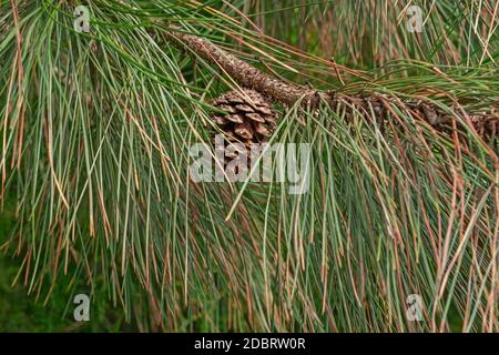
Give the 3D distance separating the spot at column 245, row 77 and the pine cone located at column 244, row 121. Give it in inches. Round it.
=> 3
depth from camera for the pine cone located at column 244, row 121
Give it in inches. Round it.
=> 47
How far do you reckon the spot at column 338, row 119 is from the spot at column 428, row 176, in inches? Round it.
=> 4
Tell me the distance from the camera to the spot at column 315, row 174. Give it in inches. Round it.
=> 46
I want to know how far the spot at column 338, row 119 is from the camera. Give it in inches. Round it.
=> 45
